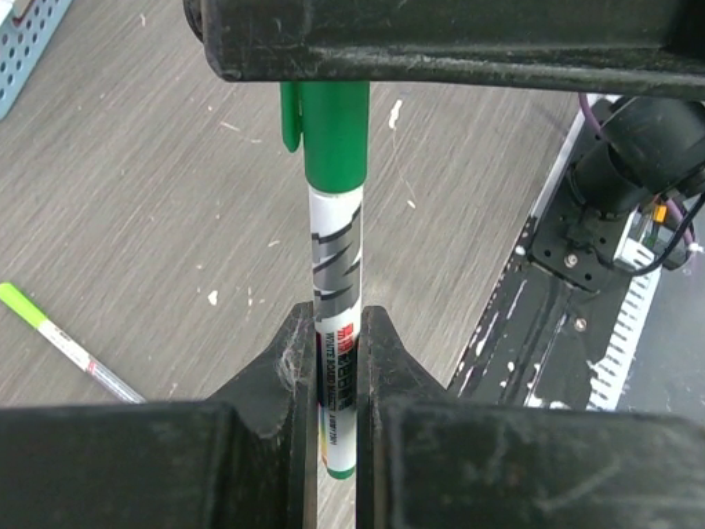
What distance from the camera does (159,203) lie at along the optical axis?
1.407ft

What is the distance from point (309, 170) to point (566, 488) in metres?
0.067

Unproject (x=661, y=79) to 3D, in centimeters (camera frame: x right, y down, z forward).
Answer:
(4.2, -2.6, 7.4)

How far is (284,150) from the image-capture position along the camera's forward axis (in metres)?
0.464

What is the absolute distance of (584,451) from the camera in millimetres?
34

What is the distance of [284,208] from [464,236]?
0.155 metres

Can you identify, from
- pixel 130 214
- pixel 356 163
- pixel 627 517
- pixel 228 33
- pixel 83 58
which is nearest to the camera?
pixel 627 517

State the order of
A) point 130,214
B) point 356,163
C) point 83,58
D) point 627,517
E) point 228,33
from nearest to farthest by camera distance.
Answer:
point 627,517
point 228,33
point 356,163
point 130,214
point 83,58

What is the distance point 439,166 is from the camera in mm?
487

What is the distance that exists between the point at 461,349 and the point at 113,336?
0.870 feet

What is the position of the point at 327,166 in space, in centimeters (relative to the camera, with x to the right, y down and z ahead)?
(-0.4, -1.6, 8.7)

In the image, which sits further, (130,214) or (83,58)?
(83,58)

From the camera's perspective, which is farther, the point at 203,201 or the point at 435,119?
the point at 435,119

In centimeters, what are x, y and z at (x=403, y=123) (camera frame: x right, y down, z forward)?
(4.7, -13.0, 49.5)

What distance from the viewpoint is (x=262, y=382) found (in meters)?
0.090

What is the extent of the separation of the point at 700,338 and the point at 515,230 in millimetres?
184

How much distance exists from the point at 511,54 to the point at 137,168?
41.6 centimetres

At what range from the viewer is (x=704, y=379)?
1.517ft

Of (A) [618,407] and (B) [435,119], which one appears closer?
(A) [618,407]

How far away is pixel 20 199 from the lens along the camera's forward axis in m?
0.410

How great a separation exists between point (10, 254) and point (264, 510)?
16.62 inches

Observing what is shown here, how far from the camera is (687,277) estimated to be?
492 millimetres

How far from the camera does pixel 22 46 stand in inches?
16.41
